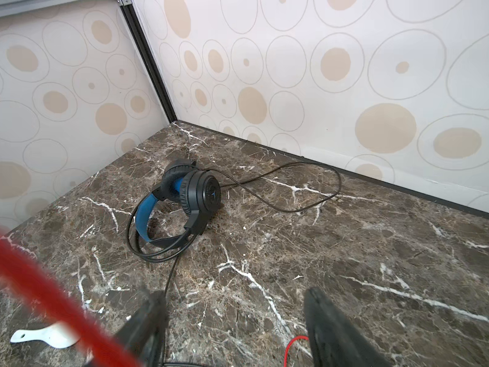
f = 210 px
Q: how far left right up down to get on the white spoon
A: 12 inches to the left, 11 inches down
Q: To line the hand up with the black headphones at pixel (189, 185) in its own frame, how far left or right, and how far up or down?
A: 4 inches to the left, 4 inches down
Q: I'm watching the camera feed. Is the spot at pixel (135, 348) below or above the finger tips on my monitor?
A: below
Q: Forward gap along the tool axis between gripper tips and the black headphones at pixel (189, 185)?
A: 12 inches
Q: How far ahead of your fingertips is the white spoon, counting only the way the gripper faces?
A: 5 inches
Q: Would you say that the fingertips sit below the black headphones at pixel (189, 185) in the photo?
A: yes
